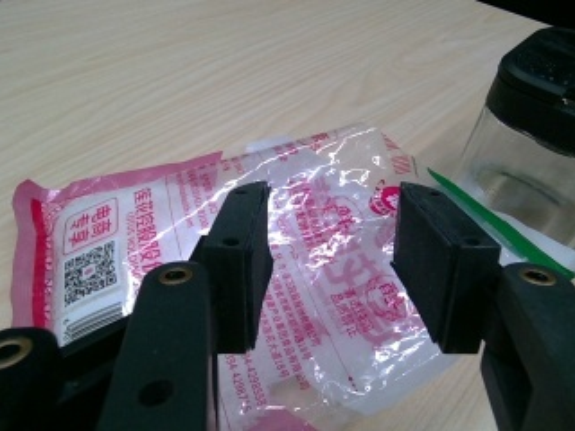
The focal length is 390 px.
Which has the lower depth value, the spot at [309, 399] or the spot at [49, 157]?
The spot at [309, 399]
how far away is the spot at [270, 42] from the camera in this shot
14.2 inches
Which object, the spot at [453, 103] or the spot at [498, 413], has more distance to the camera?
The spot at [453, 103]
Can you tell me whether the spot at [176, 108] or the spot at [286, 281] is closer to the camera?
The spot at [286, 281]
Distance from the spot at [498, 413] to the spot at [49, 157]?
10.2 inches
